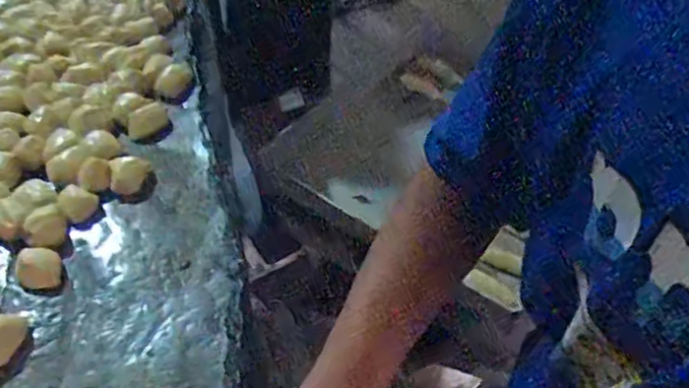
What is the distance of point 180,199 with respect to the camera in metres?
0.584

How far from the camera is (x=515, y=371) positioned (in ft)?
1.240

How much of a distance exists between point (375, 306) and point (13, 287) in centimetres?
31.2

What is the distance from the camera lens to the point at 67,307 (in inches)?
19.47

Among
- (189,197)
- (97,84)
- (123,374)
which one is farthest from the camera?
(97,84)

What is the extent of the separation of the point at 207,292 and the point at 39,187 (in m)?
0.214

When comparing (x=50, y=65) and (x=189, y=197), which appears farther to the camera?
(x=50, y=65)

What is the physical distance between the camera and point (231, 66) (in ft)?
2.459

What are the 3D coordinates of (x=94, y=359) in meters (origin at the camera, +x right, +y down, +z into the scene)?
(-0.194, 0.129, 0.463)

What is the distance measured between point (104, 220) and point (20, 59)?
0.917 feet

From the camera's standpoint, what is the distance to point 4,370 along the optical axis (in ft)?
1.489

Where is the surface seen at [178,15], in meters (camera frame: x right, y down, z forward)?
(-0.214, -0.230, 0.768)

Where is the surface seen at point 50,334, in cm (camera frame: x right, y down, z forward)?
(-23.4, 11.2, 47.5)

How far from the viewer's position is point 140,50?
70.6 cm

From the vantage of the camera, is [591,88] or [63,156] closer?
[591,88]

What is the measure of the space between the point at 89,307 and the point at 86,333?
0.025 m

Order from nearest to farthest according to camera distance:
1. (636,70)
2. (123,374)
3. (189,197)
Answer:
(636,70) → (123,374) → (189,197)

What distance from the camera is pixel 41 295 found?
19.67 inches

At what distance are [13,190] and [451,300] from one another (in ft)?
1.424

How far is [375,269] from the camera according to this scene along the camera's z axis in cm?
43.1

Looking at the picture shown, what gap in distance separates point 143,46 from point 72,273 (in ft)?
1.024

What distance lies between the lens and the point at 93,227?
555mm

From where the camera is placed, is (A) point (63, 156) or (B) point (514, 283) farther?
(A) point (63, 156)
